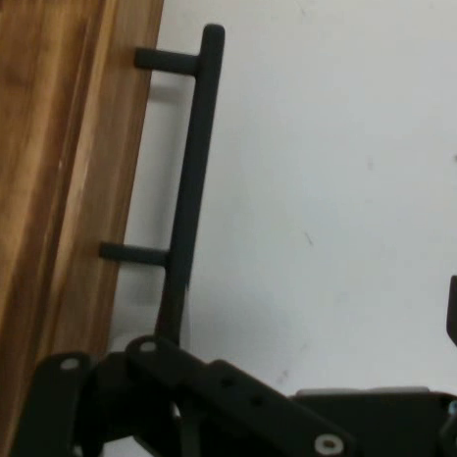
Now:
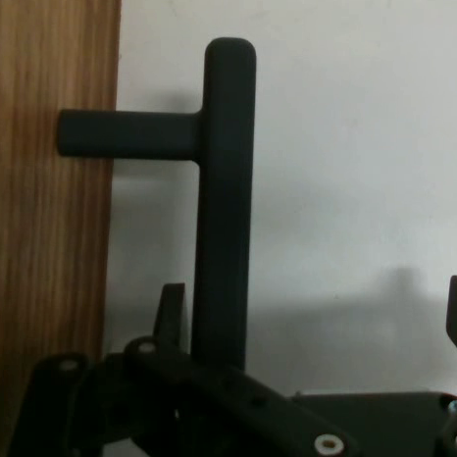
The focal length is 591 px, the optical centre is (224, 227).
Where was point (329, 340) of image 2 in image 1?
[262, 197]
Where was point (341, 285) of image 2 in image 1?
[271, 171]
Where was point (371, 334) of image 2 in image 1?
[284, 196]
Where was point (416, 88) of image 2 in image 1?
[319, 77]
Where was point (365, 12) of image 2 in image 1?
[297, 38]
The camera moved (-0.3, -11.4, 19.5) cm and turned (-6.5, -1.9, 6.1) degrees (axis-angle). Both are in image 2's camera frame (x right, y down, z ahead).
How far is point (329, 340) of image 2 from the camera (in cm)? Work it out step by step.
Match in image 1: (262, 197)
Lens distortion: small
Corrected for the turn = (262, 197) rotated by (6.5, 1.9, -6.1) degrees = (275, 124)
Shift in y = 124 - 340 = -216 px
Pixels from centre = 124 - 227 = -103 px
Depth = (focal length · move down - pixels from centre · move ahead) / shift = (591 · (-11.4) - (-103) · 19.5) / (-216) = (-6737.4 - (-2008.5)) / (-216) = -4728.9 / (-216) = 21.9 cm
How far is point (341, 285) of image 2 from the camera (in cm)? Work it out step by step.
Match in image 1: (271, 171)
Lens distortion: small
Corrected for the turn = (271, 171) rotated by (6.5, 1.9, -6.1) degrees = (282, 96)
Shift in y = 96 - 285 = -189 px
Pixels from centre = 96 - 227 = -131 px
Depth = (focal length · move down - pixels from centre · move ahead) / shift = (591 · (-11.4) - (-131) · 19.5) / (-189) = (-6737.4 - (-2554.5)) / (-189) = -4182.9 / (-189) = 22.1 cm
